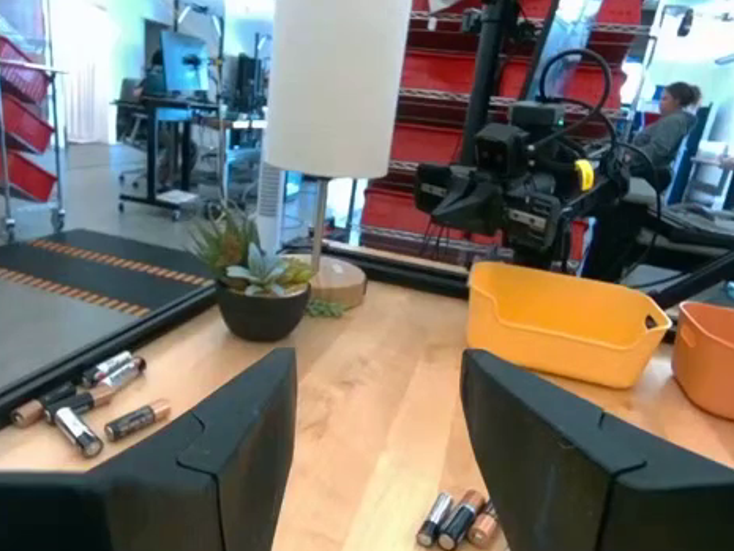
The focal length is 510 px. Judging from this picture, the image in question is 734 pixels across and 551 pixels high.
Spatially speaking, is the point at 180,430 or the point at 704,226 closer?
the point at 180,430

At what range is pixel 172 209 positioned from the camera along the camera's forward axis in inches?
173.04

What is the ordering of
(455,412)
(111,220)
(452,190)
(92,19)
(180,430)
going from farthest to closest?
(92,19) → (111,220) → (452,190) → (455,412) → (180,430)

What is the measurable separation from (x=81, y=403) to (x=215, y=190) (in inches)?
186.36

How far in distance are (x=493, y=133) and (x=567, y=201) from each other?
17.7 centimetres

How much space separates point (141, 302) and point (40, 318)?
0.470 m

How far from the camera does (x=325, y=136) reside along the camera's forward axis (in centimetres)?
57.4

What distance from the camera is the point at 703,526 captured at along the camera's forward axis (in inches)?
1.89

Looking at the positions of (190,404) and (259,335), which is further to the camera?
(259,335)

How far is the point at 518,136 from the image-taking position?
571mm

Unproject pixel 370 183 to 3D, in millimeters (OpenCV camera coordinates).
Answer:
(13, -487, 2745)

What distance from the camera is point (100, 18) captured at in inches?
179.54

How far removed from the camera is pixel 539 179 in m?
0.622

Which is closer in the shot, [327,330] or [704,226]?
[327,330]

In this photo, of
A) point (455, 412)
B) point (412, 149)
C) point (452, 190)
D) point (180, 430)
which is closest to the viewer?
point (180, 430)

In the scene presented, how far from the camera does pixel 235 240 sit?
518mm

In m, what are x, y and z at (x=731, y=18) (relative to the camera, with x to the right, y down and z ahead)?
(2.878, -2.035, 4.197)

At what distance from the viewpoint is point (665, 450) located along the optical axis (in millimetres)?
65

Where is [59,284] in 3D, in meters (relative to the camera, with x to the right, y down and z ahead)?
(-1.633, 0.050, 2.616)

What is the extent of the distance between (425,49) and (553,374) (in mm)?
2283

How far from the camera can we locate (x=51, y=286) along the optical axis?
2603mm

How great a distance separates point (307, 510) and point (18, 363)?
202.5cm

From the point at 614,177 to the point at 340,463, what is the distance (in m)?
0.677
